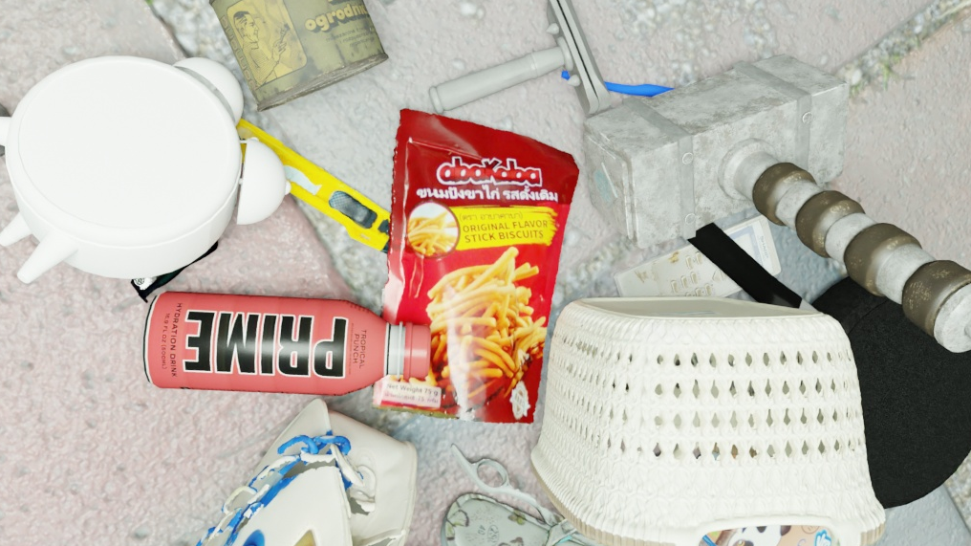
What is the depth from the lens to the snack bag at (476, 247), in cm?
62.3
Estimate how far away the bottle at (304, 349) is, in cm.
56.6
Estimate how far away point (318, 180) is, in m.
0.591
